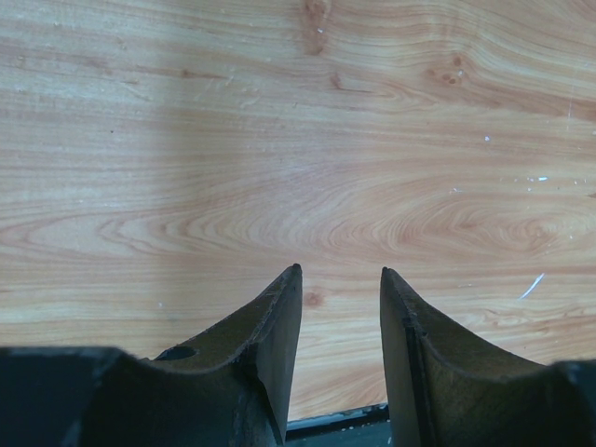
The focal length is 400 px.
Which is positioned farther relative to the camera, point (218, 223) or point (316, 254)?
point (316, 254)

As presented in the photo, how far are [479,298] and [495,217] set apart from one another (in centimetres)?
7.6

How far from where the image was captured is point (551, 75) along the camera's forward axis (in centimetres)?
25.3

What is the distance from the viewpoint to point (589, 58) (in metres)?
0.256

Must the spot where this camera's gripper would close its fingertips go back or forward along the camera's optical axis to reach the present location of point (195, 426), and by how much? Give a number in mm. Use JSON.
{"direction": "back", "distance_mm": 99}

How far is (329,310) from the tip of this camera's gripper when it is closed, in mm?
143

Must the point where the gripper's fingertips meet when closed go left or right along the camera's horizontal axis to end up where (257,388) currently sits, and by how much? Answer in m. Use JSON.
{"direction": "left", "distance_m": 0.022}

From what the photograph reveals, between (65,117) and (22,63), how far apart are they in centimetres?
2.5

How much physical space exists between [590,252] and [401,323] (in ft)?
1.163

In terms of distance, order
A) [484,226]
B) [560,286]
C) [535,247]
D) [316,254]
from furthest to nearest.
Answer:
[560,286] > [535,247] > [484,226] > [316,254]

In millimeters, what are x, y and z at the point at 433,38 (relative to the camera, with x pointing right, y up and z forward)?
(77, 106, 222)

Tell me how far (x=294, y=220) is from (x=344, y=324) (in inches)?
3.78

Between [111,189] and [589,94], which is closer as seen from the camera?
[111,189]

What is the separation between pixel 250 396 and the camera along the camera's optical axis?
0.063 meters

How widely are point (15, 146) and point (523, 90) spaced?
0.287m

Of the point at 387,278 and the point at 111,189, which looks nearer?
the point at 387,278

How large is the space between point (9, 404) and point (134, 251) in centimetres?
20.6

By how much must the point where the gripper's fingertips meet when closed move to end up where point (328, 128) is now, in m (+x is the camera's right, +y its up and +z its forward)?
(0.002, 0.072, 0.080)

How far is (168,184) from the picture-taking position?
21.8cm

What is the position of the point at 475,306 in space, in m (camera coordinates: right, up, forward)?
(0.151, -0.071, 0.328)

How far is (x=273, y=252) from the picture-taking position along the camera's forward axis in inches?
9.93

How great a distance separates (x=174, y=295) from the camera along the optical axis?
0.246m

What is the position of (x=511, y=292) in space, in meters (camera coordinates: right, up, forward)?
(0.188, -0.061, 0.334)

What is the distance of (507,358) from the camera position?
67 mm

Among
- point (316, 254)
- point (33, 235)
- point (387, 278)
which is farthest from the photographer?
point (316, 254)

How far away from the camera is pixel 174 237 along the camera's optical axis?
231 millimetres

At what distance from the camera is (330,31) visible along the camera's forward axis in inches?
8.15
